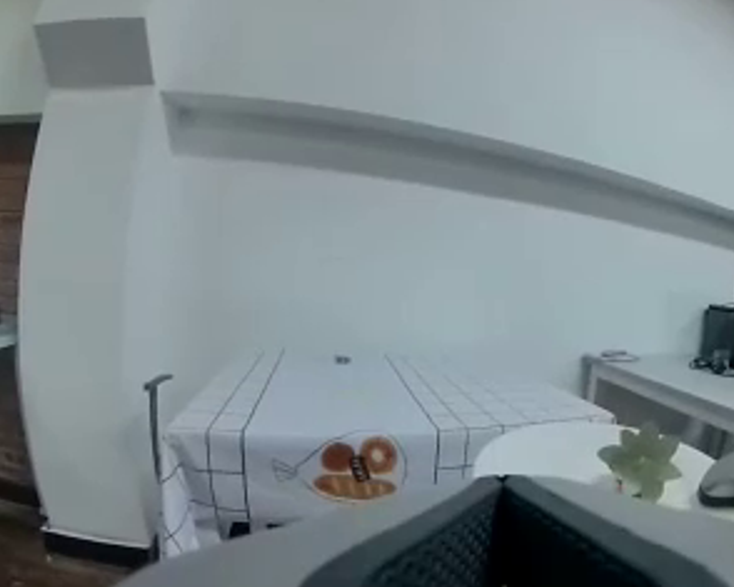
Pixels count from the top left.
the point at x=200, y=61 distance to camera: 104 cm
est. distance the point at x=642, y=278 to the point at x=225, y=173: 159 cm
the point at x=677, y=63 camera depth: 110 cm
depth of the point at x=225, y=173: 120 cm
